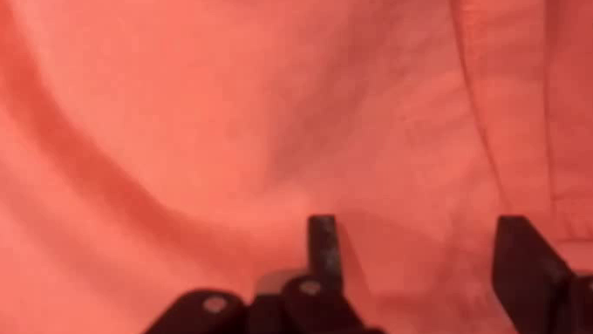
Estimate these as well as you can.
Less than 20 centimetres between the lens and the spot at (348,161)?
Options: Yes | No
Yes
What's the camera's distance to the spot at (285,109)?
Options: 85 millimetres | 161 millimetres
161 millimetres
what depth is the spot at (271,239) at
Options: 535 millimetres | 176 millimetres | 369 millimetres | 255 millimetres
176 millimetres
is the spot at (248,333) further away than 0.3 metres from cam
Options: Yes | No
No
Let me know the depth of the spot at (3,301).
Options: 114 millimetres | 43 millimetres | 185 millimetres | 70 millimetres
185 millimetres
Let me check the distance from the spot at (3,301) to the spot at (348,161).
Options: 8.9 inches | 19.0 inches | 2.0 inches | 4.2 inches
4.2 inches
